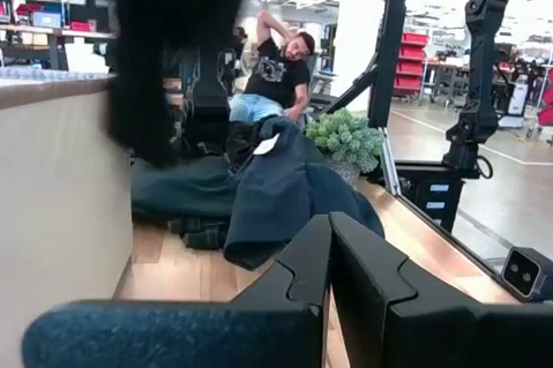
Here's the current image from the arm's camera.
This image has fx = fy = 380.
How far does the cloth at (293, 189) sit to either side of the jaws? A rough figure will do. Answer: left: 13 mm
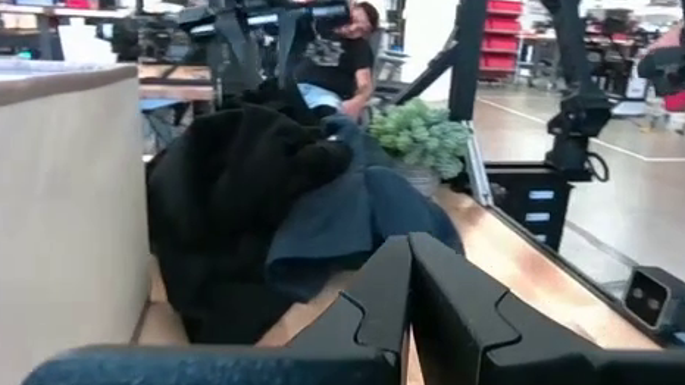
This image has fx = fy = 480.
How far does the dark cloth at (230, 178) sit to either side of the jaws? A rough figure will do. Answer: left: 142 mm
